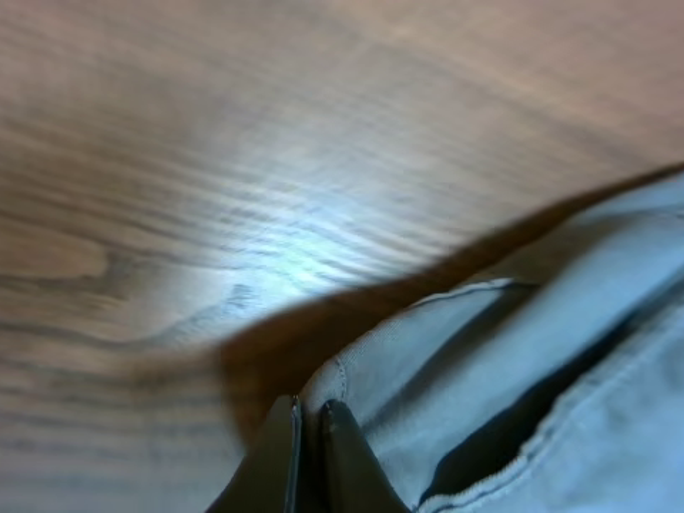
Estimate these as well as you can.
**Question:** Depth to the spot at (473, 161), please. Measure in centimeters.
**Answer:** 16.5 cm

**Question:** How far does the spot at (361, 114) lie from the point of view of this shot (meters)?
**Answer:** 0.150 m

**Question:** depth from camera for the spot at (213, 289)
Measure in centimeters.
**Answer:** 13.2 cm

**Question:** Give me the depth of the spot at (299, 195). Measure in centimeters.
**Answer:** 14.2 cm

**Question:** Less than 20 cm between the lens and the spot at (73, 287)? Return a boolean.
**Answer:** true

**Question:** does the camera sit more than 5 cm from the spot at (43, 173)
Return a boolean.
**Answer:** true

